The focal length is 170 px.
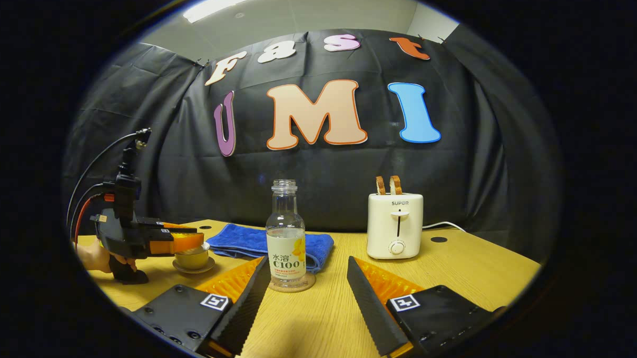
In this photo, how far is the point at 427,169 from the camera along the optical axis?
0.48 metres

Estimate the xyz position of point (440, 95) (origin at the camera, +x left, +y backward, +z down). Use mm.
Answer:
(-493, -466, -394)

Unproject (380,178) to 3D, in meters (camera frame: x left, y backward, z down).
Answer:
(-0.162, -0.416, -0.003)

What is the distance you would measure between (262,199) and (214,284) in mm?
586

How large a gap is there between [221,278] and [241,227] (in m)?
0.46

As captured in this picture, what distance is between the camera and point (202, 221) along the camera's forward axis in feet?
2.23

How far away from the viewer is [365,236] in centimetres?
51.8

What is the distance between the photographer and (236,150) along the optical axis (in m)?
0.66

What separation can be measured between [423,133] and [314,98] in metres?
0.43

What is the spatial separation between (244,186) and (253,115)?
349mm

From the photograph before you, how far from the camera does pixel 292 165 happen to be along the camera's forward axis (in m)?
0.61

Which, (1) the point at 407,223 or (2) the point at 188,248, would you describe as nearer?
(2) the point at 188,248

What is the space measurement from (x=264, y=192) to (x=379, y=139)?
0.48 meters

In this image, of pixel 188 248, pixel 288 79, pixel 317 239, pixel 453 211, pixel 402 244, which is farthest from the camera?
pixel 288 79

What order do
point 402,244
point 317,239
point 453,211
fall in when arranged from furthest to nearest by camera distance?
point 453,211 → point 317,239 → point 402,244

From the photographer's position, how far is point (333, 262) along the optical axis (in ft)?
1.10

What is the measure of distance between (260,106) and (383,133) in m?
0.52

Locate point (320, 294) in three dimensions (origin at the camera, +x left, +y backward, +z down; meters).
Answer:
(-0.005, -0.210, 0.209)

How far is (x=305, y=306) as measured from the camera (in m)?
0.18

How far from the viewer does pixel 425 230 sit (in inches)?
19.44

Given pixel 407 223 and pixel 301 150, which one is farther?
pixel 301 150

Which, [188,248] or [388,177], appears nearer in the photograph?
[188,248]

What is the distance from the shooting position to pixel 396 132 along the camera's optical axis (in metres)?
0.52
